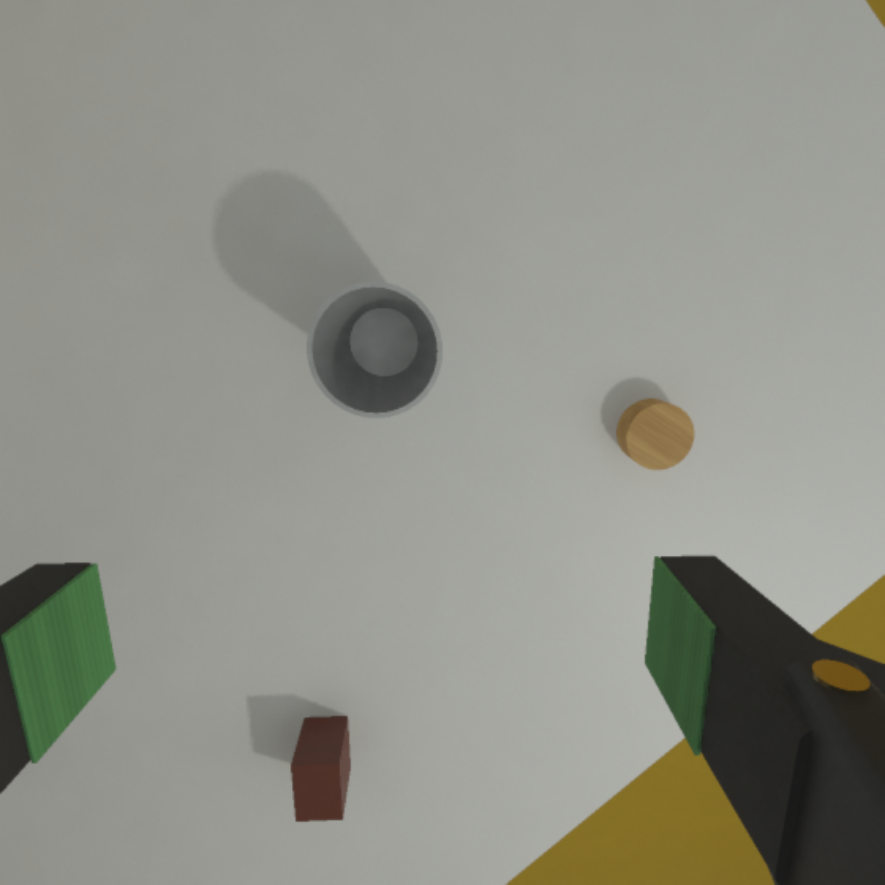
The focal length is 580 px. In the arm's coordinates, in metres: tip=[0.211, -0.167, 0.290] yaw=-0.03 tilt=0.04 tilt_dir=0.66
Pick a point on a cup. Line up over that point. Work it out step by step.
Cup: pixel (375, 350)
Where the gripper would land: (410, 379)
Error right in the picture ~ -0.023 m
Error up in the picture ~ 0.015 m
Picture right, in the arm's axes = (cos(yaw), sin(yaw)) = (cos(-0.03), sin(-0.03)) = (1.000, -0.030)
Picture up, in the arm's axes = (-sin(yaw), cos(yaw)) = (0.030, 1.000)
Move = error right * picture right + error up * picture up = -0.023 * (1.000, -0.030) + 0.015 * (0.030, 1.000) = (-0.023, 0.016) m
Target = tip + move = (0.211, -0.167) + (-0.023, 0.016) = (0.188, -0.151) m
Distance to move = sqrt((-0.023)**2 + 0.016**2) = 0.028 m
Lined up before the move (within 0.02 m)? 0.028 >= 0.02, so no
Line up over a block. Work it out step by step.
Block: pixel (321, 768)
Where the gripper would land: (410, 379)
Error right in the picture ~ -0.069 m
Error up in the picture ~ -0.279 m
Picture right, in the arm's axes = (cos(yaw), sin(yaw)) = (cos(-0.03), sin(-0.03)) = (1.000, -0.030)
Picture up, in the arm's axes = (-sin(yaw), cos(yaw)) = (0.030, 1.000)
Move = error right * picture right + error up * picture up = -0.069 * (1.000, -0.030) + (-0.279) * (0.030, 1.000) = (-0.077, -0.277) m
Target = tip + move = (0.211, -0.167) + (-0.077, -0.277) = (0.134, -0.444) m
Distance to move = sqrt((-0.077)**2 + (-0.277)**2) = 0.288 m
Lined up before the move (within 0.02 m)? 0.288 >= 0.02, so no
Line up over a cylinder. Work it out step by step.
Cylinder: pixel (655, 433)
Where the gripper would land: (410, 379)
Error right in the picture ~ 0.167 m
Error up in the picture ~ -0.042 m
Picture right, in the arm's axes = (cos(yaw), sin(yaw)) = (cos(-0.03), sin(-0.03)) = (1.000, -0.030)
Picture up, in the arm's axes = (-sin(yaw), cos(yaw)) = (0.030, 1.000)
Move = error right * picture right + error up * picture up = 0.167 * (1.000, -0.030) + (-0.042) * (0.030, 1.000) = (0.166, -0.047) m
Target = tip + move = (0.211, -0.167) + (0.166, -0.047) = (0.377, -0.214) m
Distance to move = sqrt(0.166**2 + (-0.047)**2) = 0.173 m
Lined up before the move (within 0.02 m)? 0.173 >= 0.02, so no
